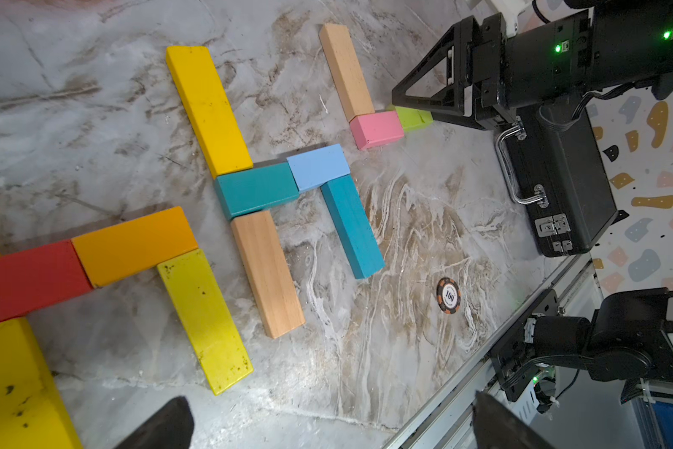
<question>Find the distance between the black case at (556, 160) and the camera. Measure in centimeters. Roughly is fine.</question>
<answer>~42 cm</answer>
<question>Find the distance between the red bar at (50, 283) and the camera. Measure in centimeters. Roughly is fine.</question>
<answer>~15 cm</answer>
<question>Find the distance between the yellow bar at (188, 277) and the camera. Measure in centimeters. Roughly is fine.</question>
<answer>~19 cm</answer>
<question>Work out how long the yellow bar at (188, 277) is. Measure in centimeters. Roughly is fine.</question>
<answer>~9 cm</answer>
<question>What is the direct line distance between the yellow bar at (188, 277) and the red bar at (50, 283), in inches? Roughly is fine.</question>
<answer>~3 in</answer>
